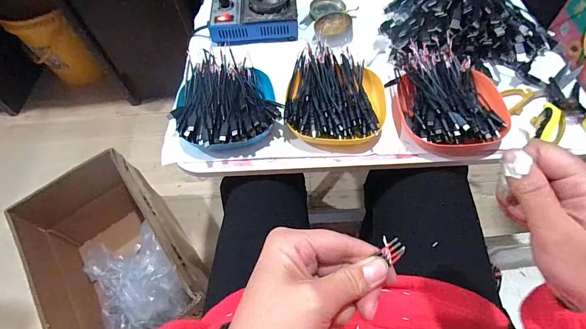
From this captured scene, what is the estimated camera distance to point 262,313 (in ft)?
0.631

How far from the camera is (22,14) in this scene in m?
1.072

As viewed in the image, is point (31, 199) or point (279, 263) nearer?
point (279, 263)

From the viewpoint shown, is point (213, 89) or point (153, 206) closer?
point (213, 89)

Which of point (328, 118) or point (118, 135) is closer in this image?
point (328, 118)

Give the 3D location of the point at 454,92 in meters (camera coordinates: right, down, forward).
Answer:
(0.218, -0.098, 0.442)

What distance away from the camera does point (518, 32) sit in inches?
19.10

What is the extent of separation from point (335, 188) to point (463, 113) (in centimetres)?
61.2

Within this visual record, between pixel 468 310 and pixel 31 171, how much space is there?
1341 millimetres

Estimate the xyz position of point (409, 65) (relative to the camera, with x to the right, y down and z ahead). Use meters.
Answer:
(0.171, -0.146, 0.480)

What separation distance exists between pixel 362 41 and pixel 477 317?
431 millimetres

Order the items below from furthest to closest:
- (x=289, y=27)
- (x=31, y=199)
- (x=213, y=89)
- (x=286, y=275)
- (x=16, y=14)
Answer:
1. (x=16, y=14)
2. (x=31, y=199)
3. (x=289, y=27)
4. (x=213, y=89)
5. (x=286, y=275)

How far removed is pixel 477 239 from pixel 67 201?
894mm

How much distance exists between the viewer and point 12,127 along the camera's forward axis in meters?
1.225

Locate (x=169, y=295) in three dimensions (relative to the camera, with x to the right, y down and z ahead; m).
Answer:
(-0.251, 0.265, 0.687)

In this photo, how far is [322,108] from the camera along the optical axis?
43.8cm

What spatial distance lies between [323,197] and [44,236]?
709mm

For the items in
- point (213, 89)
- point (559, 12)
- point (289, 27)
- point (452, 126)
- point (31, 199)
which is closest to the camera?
point (452, 126)

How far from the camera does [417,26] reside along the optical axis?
0.523 m

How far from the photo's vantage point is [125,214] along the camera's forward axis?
98.6 cm

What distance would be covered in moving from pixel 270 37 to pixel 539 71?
0.433 metres

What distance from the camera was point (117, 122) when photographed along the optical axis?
46.88 inches

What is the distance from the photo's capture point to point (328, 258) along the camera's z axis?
0.222 m
